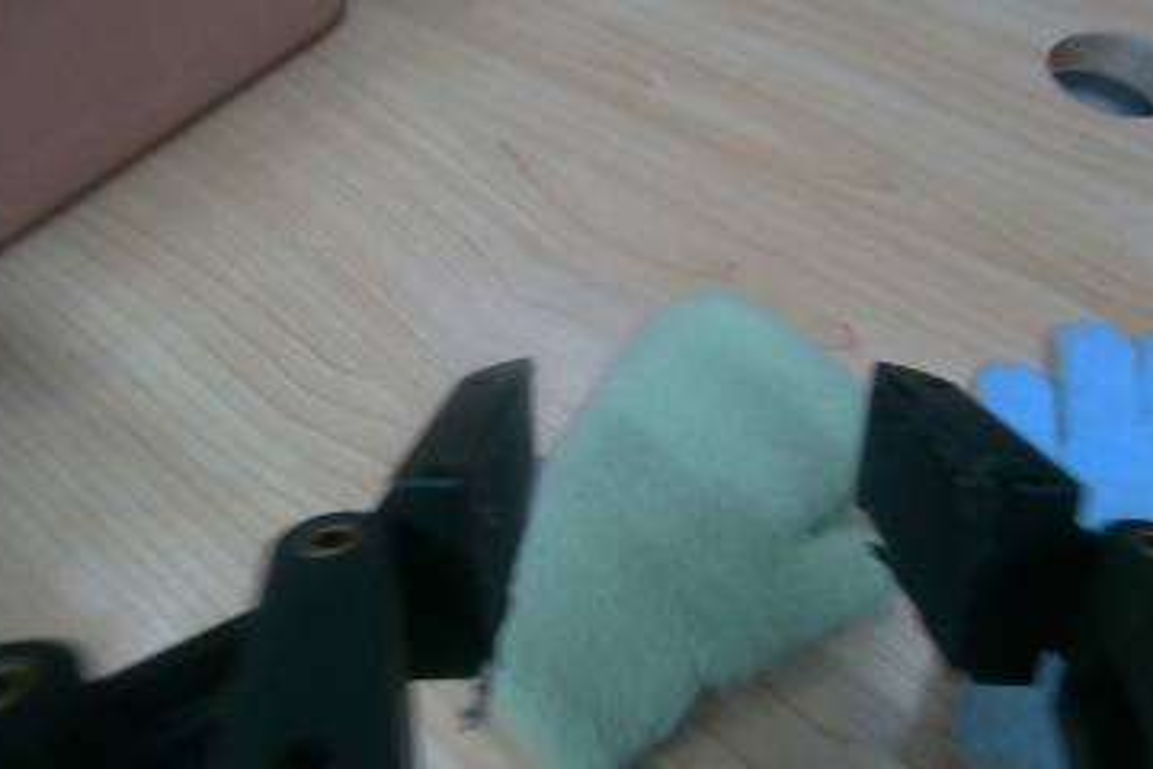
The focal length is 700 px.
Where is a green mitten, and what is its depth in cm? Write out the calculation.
Pixel: (699, 565)
Endpoints: (588, 406), (756, 671)
Size in the image = √((756 - 588)² + (671 - 406)²) = 314 px
Actual size ≈ 7.2 cm
Distance = focal length × actual size / size in the image = 700 × 7.2 / 314 = 16.1 cm
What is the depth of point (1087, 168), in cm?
23.6
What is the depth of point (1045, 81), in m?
0.258
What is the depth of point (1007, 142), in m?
0.242
